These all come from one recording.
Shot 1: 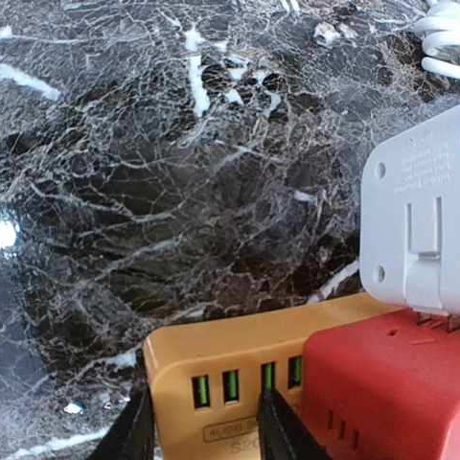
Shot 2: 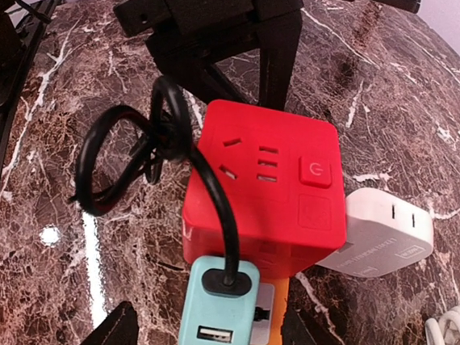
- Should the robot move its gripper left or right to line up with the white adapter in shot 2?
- Right.
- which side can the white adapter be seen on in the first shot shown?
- Right.
